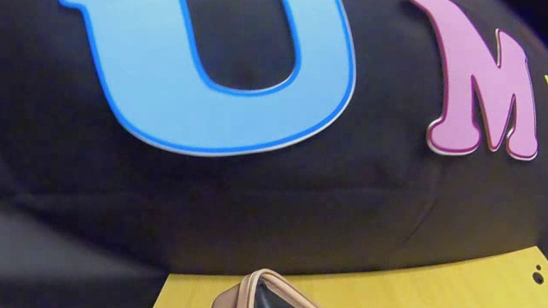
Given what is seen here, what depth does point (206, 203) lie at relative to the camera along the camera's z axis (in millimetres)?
377

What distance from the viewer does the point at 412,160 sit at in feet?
1.235

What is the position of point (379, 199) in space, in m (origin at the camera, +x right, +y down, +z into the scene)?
(0.165, 0.068, 0.401)

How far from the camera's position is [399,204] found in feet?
1.345

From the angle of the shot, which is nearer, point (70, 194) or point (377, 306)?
point (70, 194)

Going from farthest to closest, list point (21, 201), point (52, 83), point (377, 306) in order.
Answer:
1. point (377, 306)
2. point (21, 201)
3. point (52, 83)

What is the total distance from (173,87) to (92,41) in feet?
0.396

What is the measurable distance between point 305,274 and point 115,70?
52.7 cm

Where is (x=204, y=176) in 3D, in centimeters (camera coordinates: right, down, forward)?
(-9.1, 3.3, 35.1)

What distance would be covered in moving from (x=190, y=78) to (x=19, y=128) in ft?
0.877

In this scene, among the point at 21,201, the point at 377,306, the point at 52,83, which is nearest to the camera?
the point at 52,83

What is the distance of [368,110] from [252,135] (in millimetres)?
155

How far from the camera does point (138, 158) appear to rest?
32.8 cm

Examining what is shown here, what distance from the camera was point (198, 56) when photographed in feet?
0.944

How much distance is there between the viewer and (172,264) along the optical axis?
47.0cm

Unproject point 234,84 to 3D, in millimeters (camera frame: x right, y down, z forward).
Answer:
(-40, -90, 306)

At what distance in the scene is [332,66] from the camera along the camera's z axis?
0.316 m

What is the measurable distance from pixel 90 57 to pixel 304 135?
27.9 centimetres

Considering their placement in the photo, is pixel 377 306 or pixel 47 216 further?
pixel 377 306

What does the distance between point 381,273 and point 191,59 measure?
0.575 metres

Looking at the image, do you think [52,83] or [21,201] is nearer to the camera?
[52,83]

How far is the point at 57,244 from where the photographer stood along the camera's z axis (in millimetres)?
360

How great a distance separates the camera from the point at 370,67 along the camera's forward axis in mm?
328
